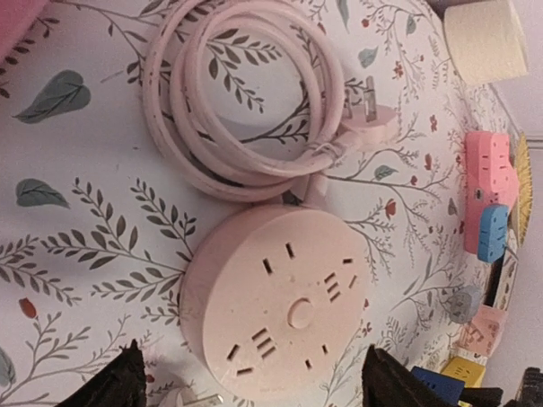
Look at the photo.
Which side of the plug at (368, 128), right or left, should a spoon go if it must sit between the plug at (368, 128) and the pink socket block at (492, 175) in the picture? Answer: right
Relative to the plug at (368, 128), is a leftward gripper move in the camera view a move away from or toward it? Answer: away from
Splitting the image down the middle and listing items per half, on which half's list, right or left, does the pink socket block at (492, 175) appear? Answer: right
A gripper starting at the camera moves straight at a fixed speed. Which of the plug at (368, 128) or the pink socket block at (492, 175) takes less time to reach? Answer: the plug
